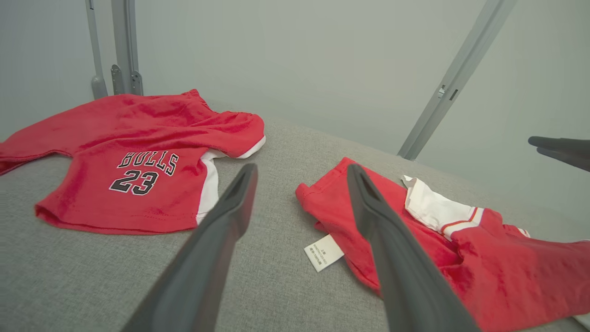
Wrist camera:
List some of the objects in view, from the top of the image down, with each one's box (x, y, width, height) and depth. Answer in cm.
- red and white garment: [0, 89, 266, 145]; 25.1 cm
- red and white garment: [296, 158, 294, 174]; 22.2 cm

